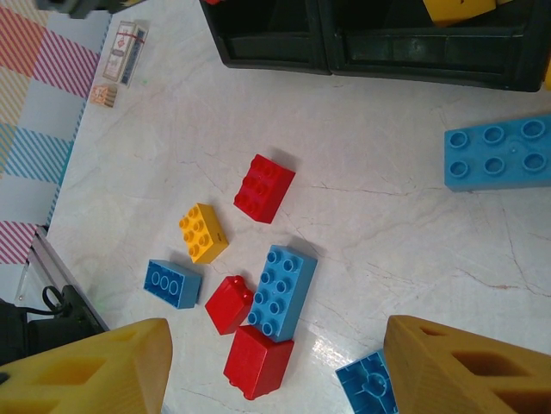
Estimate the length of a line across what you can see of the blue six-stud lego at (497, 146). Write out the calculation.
Physical span: about 3.3 cm
Endpoints: (496, 123), (499, 188)
Span in the image = sqrt((499 - 496)^2 + (188 - 123)^2) = 65 px
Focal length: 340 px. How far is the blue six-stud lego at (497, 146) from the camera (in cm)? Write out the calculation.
Distance from the camera = focal length * physical span / span in the image = 340 * 3.3 / 65 = 17.3 cm
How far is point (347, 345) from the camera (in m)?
0.226
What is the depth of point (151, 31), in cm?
47.7
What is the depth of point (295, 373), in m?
0.247
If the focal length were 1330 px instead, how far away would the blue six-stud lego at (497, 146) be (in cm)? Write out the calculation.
Distance from the camera = focal length * physical span / span in the image = 1330 * 3.3 / 65 = 67.5 cm
